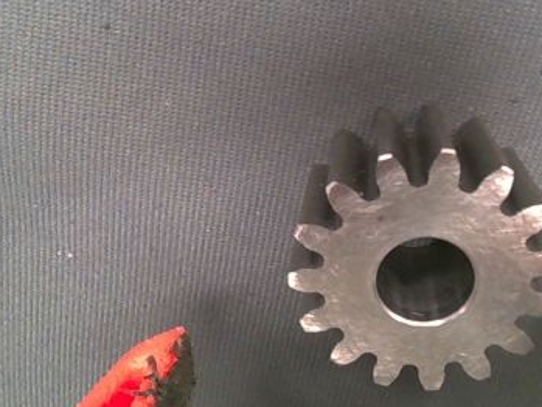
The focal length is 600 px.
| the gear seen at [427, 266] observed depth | 0.10 metres |
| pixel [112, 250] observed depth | 0.12 metres |
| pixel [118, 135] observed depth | 0.11 metres |
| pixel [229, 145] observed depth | 0.11 metres |
